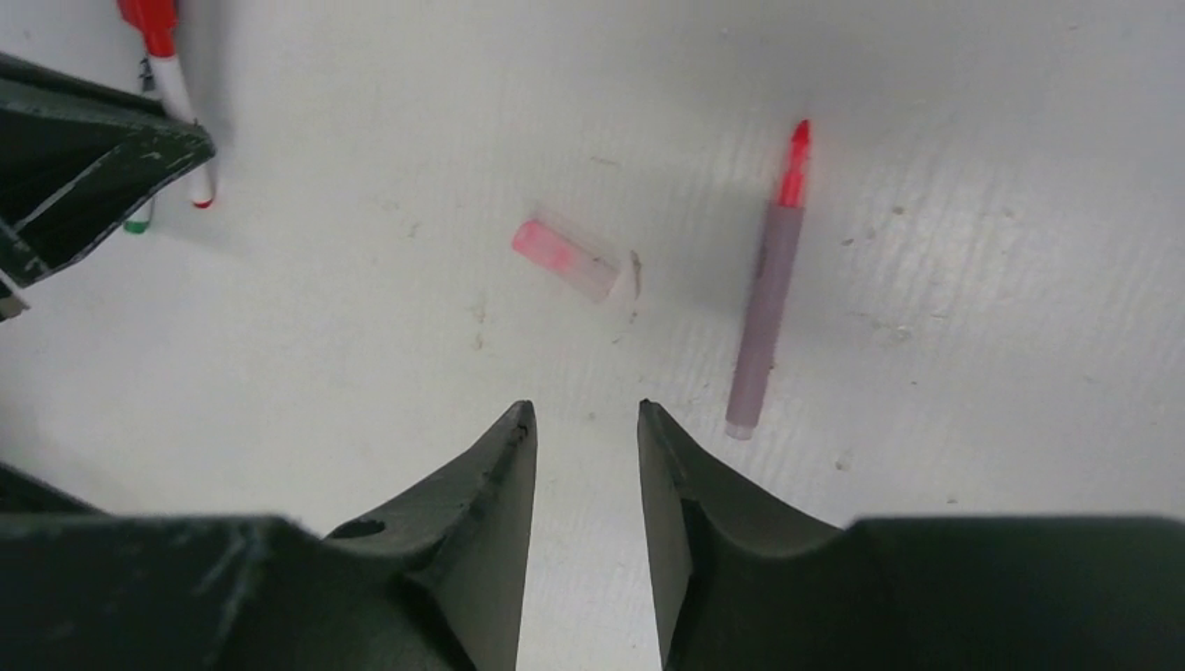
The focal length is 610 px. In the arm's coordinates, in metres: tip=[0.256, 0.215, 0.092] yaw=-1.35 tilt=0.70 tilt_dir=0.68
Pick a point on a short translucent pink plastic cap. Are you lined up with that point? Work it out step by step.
Short translucent pink plastic cap: pixel (590, 271)
Where the gripper would land, going straight down: (663, 337)
Gap right in the picture ≈ -0.029 m
Gap up in the picture ≈ 0.023 m
Picture right, in the arm's axes = (cos(yaw), sin(yaw)) = (cos(-1.35), sin(-1.35)) = (0.219, -0.976)
Picture up, in the arm's axes = (-sin(yaw), cos(yaw)) = (0.976, 0.219)
Move = gap right × picture right + gap up × picture up = -0.029 × (0.219, -0.976) + 0.023 × (0.976, 0.219) = (0.016, 0.033) m
New position = tip + move = (0.256, 0.215) + (0.016, 0.033) = (0.272, 0.248) m
Distance to move = √(0.016² + 0.033²) = 0.037 m
Lined up (within 0.02 m)? 0.037 ≥ 0.02, so no
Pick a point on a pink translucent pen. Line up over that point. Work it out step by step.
Pink translucent pen: pixel (783, 217)
Where the gripper would land, going straight down: (663, 337)
Gap right in the picture ≈ 0.038 m
Gap up in the picture ≈ 0.044 m
Picture right, in the arm's axes = (cos(yaw), sin(yaw)) = (cos(-1.35), sin(-1.35)) = (0.219, -0.976)
Picture up, in the arm's axes = (-sin(yaw), cos(yaw)) = (0.976, 0.219)
Move = gap right × picture right + gap up × picture up = 0.038 × (0.219, -0.976) + 0.044 × (0.976, 0.219) = (0.051, -0.027) m
New position = tip + move = (0.256, 0.215) + (0.051, -0.027) = (0.307, 0.188) m
Distance to move = √(0.051² + (-0.027)²) = 0.058 m
Lined up already (within 0.02 m)? 0.058 ≥ 0.02, so no
